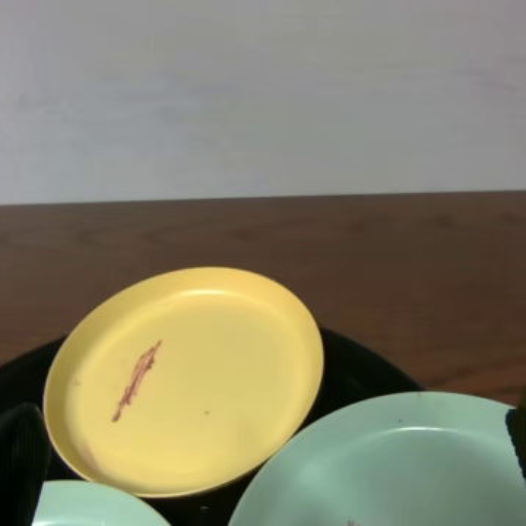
Q1. Along the approach vector, what's the offset from the TCP to the yellow plate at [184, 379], in centimetres? Roughly is fine.
A1. 20

Q2. does the tool need to go right to center on the yellow plate
A2. no

